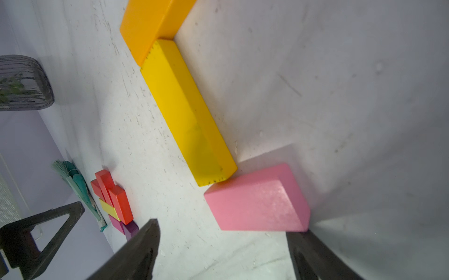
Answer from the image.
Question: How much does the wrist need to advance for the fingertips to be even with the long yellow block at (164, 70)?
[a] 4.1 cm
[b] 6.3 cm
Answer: [a] 4.1 cm

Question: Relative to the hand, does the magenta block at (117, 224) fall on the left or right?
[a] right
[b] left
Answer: [b] left

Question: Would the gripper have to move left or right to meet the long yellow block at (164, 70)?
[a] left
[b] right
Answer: [a] left

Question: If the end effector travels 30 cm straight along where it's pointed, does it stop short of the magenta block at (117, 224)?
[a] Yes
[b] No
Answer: [b] No

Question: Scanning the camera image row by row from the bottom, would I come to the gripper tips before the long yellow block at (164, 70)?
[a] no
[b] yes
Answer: [b] yes

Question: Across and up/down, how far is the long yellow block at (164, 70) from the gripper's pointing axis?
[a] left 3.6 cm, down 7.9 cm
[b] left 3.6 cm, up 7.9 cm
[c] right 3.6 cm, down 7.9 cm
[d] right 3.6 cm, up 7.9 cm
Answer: [b] left 3.6 cm, up 7.9 cm

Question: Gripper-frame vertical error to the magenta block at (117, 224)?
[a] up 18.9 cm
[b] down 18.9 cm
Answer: [b] down 18.9 cm

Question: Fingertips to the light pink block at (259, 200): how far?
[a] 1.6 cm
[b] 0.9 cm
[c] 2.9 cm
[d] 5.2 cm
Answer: [c] 2.9 cm

